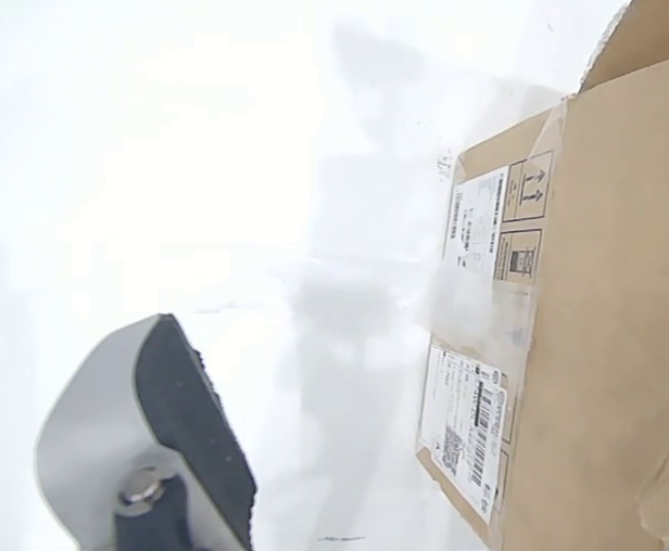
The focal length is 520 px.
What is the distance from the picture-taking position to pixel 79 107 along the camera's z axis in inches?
14.24

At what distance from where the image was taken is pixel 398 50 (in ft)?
1.258

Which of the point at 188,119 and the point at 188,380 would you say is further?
the point at 188,119

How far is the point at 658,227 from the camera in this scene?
0.165 meters

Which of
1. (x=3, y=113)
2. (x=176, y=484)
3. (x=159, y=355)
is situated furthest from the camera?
(x=3, y=113)

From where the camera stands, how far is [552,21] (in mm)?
396

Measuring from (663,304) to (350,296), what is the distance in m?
0.253

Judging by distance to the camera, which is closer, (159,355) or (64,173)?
(159,355)

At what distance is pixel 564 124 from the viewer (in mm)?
228

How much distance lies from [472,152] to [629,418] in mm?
246

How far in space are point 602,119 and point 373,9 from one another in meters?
0.231

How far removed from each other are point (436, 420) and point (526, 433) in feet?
0.436

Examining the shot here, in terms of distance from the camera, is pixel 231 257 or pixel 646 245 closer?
pixel 646 245

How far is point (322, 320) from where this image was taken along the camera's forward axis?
386mm

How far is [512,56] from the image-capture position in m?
0.394

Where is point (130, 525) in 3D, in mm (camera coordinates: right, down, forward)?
(-30, 37, 80)

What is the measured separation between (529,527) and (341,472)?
205 millimetres

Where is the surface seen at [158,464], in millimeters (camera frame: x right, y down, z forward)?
(-29, 31, 90)

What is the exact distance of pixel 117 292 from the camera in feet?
1.211

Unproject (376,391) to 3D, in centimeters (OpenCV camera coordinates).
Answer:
(3.1, 8.8, 39.4)

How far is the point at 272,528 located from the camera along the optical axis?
1.278 ft

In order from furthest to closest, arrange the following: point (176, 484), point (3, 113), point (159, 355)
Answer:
point (3, 113)
point (159, 355)
point (176, 484)
